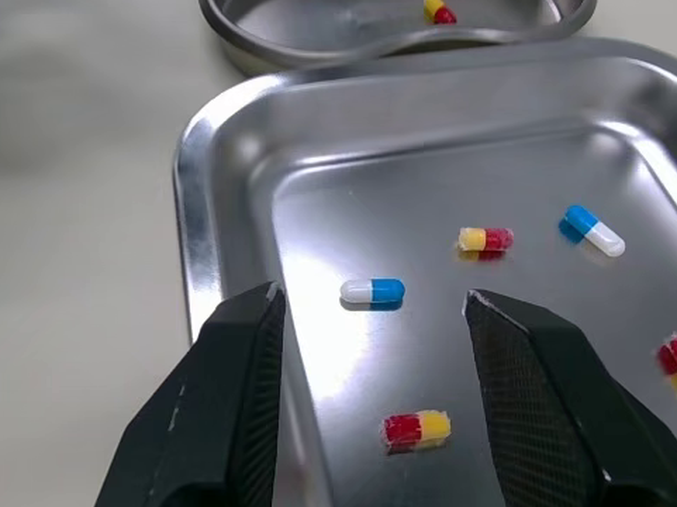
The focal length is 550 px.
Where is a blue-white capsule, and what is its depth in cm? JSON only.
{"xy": [376, 290], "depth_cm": 18.5}
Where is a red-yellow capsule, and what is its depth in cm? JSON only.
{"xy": [438, 11], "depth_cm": 27.8}
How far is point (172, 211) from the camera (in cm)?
20.6
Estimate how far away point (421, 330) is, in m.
0.185
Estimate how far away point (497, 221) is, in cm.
21.3
